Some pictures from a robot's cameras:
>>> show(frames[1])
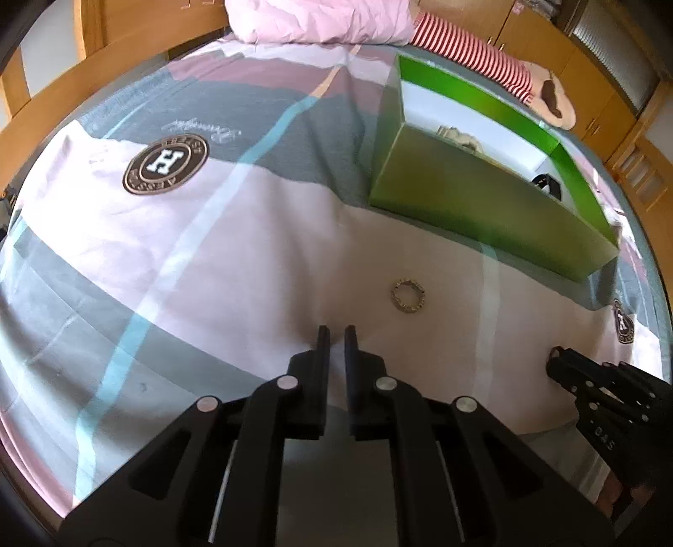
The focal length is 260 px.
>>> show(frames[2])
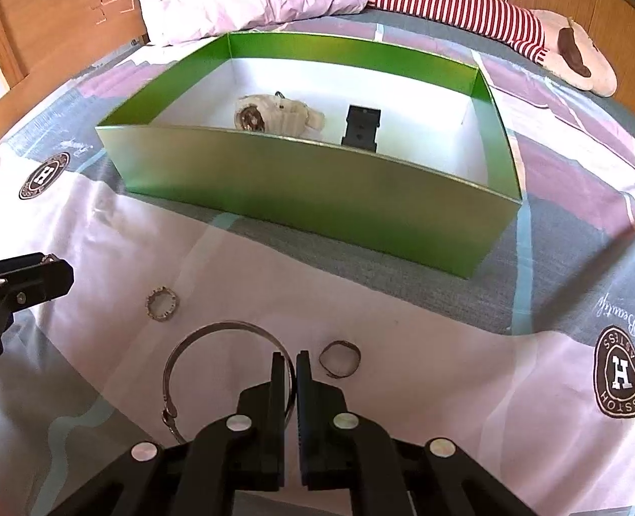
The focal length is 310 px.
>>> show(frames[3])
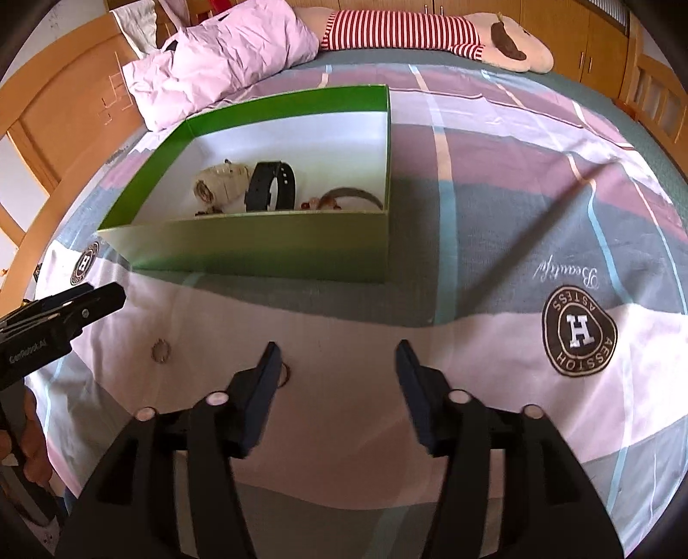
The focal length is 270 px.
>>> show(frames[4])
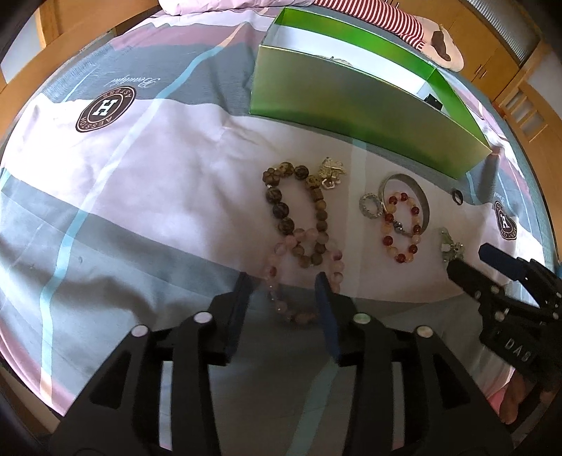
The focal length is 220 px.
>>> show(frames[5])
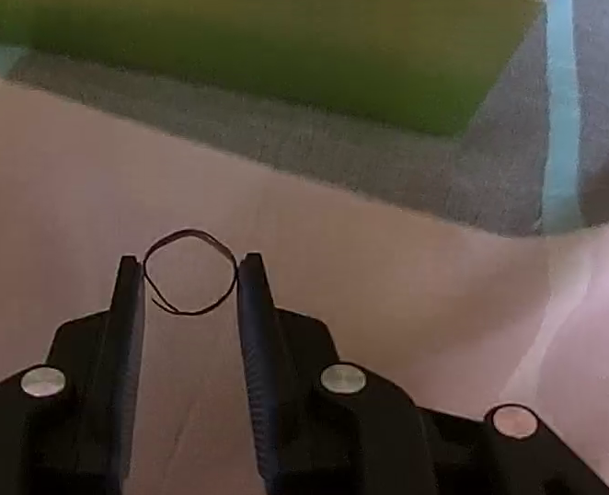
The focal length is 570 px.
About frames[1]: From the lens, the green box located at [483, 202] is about 15.5 cm away.
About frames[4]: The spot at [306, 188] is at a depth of 15.9 cm.
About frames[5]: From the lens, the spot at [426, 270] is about 17.7 cm away.
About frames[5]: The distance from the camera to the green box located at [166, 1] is 14.7 cm.
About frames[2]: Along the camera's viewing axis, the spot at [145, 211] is 21.2 cm out.
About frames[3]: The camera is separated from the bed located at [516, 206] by 21.0 cm.
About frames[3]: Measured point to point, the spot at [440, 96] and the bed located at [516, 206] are 29.0 cm apart.
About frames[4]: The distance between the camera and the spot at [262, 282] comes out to 12.8 cm.
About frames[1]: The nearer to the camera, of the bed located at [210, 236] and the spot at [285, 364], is the spot at [285, 364].
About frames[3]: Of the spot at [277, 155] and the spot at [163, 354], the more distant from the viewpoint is the spot at [277, 155].
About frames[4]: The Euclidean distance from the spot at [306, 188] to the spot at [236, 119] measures 8.8 cm.
